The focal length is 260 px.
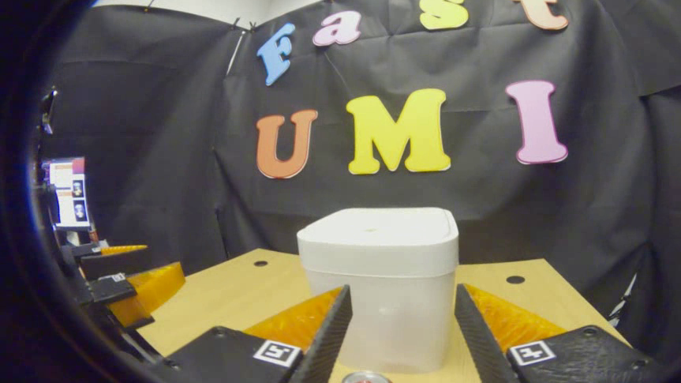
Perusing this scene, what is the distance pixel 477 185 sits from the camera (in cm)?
68.0

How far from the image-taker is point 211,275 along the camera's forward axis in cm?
78.0

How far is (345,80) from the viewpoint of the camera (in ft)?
2.88

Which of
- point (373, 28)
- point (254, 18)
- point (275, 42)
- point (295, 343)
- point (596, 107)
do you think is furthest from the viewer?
point (254, 18)

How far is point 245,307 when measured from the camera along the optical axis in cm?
58.9

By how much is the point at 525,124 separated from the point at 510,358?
76.5 cm

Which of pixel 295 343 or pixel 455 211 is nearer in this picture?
pixel 295 343

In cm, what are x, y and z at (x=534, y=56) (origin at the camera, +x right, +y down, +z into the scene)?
(59.1, -50.4, 52.1)

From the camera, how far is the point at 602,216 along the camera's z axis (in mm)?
467

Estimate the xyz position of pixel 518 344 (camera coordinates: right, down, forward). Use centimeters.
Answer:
(6.1, 7.0, 6.2)

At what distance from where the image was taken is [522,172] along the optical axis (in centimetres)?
59.7

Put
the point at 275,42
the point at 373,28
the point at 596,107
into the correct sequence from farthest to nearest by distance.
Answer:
the point at 275,42
the point at 373,28
the point at 596,107

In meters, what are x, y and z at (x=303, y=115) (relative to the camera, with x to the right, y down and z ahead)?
(-0.160, -0.335, 0.967)

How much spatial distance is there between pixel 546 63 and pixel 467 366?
0.96 metres

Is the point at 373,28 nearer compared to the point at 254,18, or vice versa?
the point at 373,28

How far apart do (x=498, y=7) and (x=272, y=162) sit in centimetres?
114.1

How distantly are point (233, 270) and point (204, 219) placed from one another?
0.42 metres

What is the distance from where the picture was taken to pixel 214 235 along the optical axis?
114.6 centimetres

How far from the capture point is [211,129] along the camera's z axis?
112.8 centimetres

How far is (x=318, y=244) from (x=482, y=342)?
0.24 metres

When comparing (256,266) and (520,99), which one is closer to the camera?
(520,99)

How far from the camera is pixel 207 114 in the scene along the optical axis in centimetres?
110.2

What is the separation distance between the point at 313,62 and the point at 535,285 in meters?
1.21
